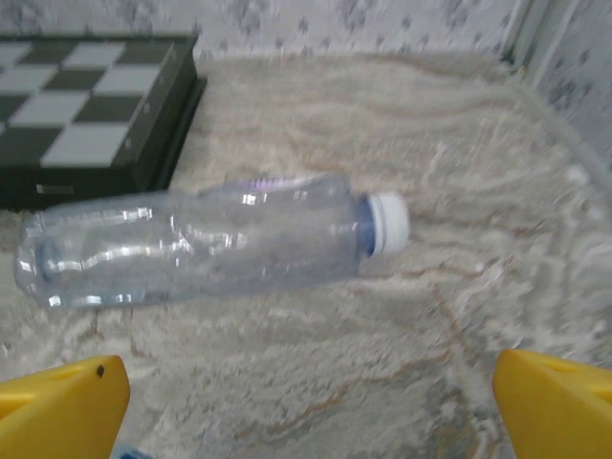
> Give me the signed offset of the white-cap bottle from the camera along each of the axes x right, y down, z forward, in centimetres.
-4.9, 0.4, 17.4
